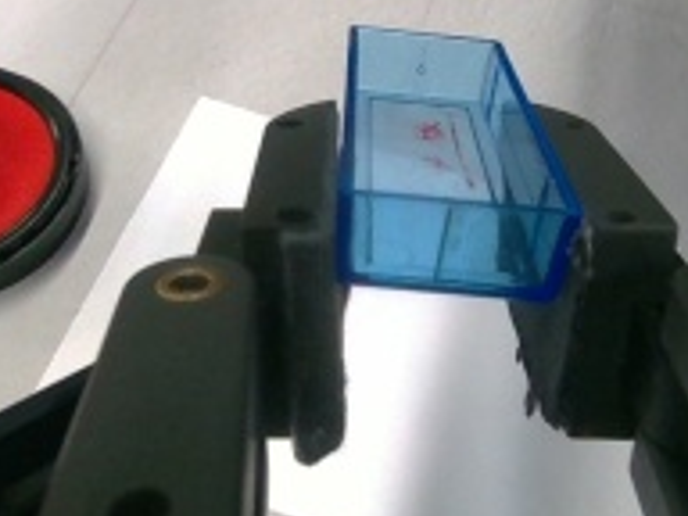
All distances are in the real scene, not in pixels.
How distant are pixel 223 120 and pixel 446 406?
10.5cm

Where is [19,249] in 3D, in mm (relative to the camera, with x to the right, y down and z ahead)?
(-80, -2, 194)

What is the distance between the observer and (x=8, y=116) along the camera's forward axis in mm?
211

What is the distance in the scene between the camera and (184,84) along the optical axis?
0.774 feet

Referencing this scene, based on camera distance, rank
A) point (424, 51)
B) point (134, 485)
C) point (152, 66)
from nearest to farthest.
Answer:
point (134, 485)
point (424, 51)
point (152, 66)

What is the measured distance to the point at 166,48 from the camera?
0.795 feet

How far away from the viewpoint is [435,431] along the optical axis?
7.49 inches

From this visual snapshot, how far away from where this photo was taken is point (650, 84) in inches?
9.92

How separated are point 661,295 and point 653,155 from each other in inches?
6.70

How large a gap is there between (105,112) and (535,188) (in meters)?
0.168

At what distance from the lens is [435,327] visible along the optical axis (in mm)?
203

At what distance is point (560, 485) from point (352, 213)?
127mm

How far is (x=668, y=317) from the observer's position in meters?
0.077

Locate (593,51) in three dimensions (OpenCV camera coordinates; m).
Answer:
(0.084, -0.069, 0.257)

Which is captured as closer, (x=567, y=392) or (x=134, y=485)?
(x=134, y=485)

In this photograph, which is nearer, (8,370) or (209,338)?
(209,338)

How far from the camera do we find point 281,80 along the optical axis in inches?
9.42

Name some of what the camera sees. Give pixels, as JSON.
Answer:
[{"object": "hollow cap", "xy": [438, 173]}]
